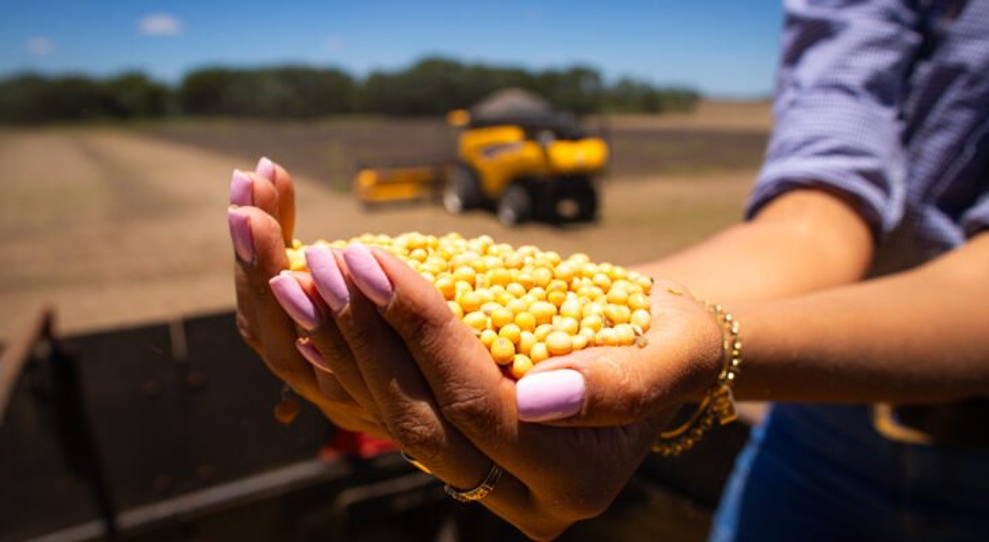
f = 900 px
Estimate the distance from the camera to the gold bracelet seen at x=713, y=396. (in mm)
328
